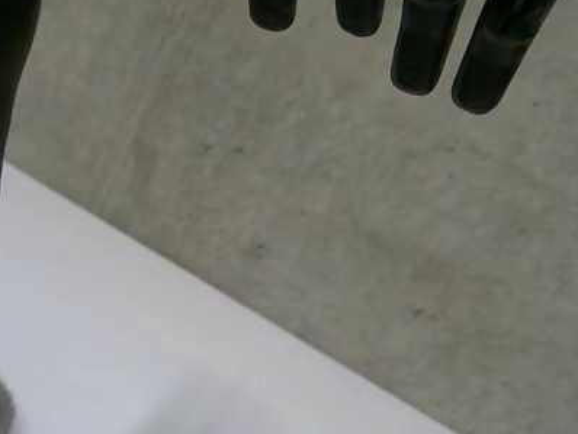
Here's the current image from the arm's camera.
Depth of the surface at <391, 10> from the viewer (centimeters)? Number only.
61.5
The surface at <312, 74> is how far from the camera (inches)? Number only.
25.4
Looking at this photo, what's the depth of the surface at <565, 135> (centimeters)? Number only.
61.2
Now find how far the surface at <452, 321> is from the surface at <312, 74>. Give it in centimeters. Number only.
32.6
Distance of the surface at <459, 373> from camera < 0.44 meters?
No
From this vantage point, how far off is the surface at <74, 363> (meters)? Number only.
0.480
